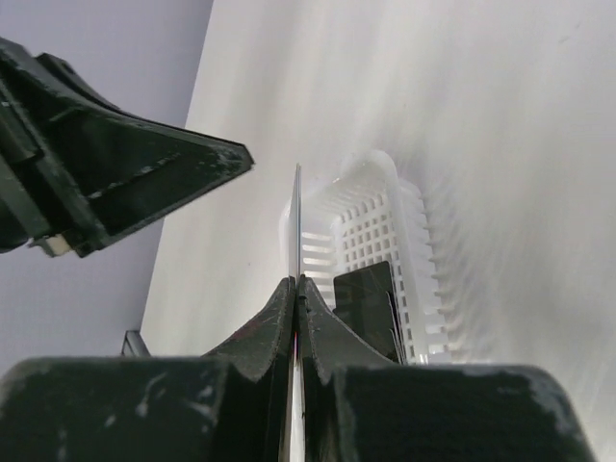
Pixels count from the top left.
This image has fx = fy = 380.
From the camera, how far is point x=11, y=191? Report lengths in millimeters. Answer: Around 165 millimeters.
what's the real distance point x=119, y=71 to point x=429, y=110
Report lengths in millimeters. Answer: Roughly 539 millimeters.
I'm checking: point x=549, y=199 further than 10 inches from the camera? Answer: no
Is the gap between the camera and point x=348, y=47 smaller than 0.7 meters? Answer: yes
